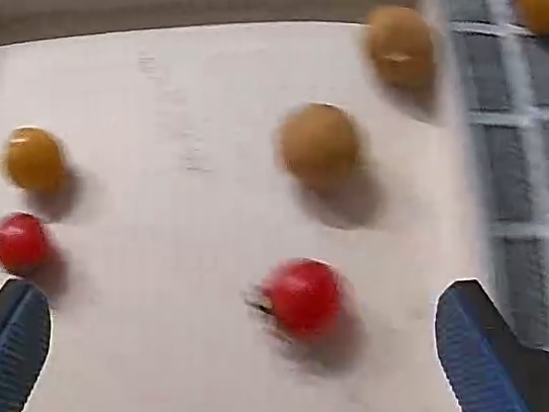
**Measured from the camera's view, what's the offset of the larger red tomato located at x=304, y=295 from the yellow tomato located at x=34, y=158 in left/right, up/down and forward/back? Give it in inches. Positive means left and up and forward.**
(-3.4, -1.3, -1.6)

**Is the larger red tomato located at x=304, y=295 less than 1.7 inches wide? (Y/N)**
Y

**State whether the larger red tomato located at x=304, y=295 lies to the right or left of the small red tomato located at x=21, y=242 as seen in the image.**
right

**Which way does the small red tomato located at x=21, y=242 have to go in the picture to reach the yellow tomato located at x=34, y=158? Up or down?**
up

